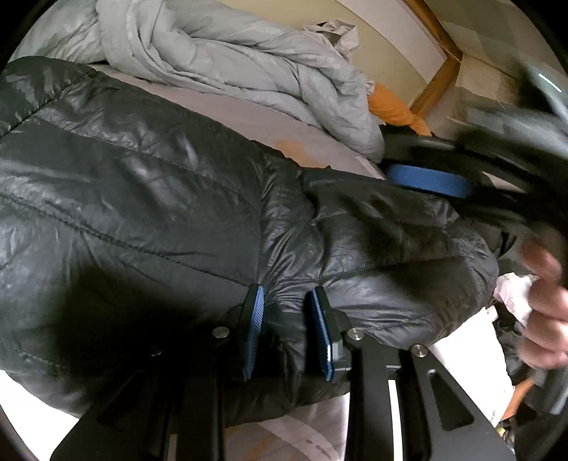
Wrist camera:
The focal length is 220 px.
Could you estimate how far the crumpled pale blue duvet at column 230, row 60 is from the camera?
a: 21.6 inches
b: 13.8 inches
b
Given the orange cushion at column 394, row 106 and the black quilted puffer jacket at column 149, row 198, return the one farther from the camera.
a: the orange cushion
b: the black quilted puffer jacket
a
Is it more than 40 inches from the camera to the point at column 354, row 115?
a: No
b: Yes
a
